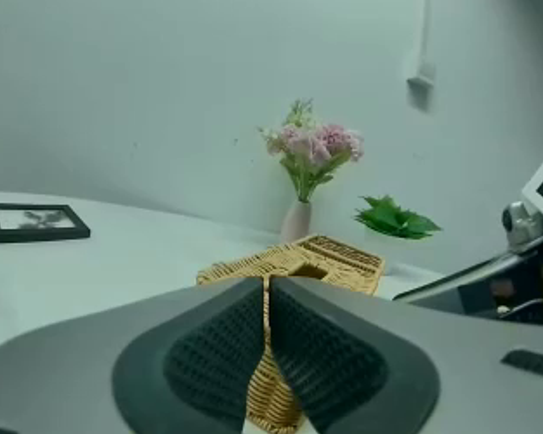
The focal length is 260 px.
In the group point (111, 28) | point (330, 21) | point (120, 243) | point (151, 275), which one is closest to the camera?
point (151, 275)

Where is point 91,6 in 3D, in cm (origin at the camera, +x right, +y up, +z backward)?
(-50.2, 54.2, -47.2)

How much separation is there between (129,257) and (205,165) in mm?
339

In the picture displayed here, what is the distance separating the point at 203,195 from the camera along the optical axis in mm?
694

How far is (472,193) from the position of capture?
37.66 inches

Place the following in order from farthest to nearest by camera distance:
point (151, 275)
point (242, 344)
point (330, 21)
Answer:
point (330, 21) → point (151, 275) → point (242, 344)

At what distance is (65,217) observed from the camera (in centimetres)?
42.0

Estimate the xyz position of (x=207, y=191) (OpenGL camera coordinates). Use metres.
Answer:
(-0.173, 0.064, -0.694)

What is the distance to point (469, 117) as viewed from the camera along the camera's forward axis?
856 mm

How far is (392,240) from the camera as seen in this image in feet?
2.02

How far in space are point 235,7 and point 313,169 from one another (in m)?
0.51

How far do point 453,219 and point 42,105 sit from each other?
57.33 inches

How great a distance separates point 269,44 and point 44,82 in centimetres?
64.4

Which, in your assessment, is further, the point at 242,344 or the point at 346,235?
the point at 346,235

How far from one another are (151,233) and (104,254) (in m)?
0.13

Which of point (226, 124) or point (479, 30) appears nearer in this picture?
point (226, 124)

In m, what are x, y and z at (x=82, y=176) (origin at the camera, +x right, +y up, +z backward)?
(-0.502, 0.086, -0.603)

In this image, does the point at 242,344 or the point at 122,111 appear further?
the point at 122,111

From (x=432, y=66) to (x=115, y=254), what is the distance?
3.409 feet

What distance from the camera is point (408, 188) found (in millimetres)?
854

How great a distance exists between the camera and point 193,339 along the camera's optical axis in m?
0.07

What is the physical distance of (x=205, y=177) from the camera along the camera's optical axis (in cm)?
68.3

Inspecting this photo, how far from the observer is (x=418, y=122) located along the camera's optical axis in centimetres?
79.9
